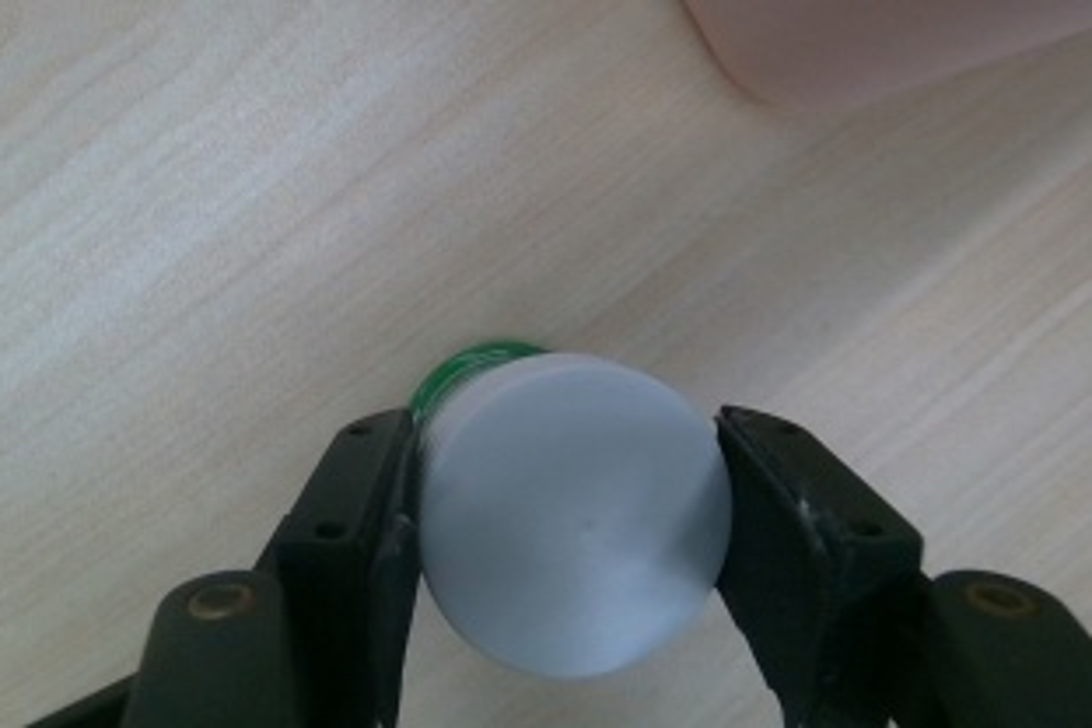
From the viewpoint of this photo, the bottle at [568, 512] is 3.6 inches away.
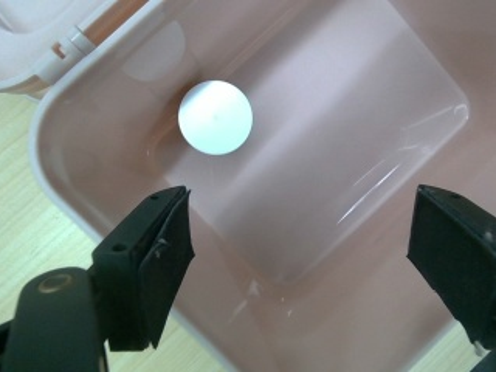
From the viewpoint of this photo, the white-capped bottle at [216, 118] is 7.1 inches away.
